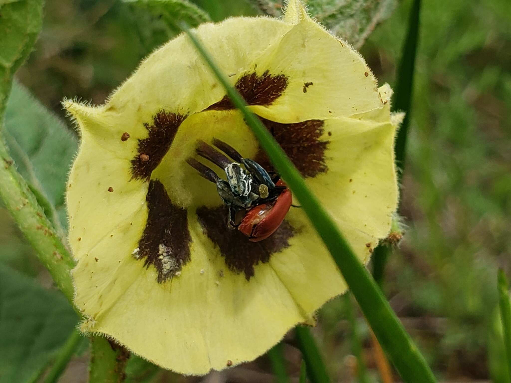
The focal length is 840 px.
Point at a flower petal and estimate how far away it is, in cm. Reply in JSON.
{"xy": [190, 310], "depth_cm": 5.1}
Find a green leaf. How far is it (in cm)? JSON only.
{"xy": [40, 150], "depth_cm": 6.6}
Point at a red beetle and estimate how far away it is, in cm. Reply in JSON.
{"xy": [266, 216], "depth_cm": 4.9}
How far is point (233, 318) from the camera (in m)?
0.05
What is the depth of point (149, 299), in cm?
4.9
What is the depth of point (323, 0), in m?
0.06
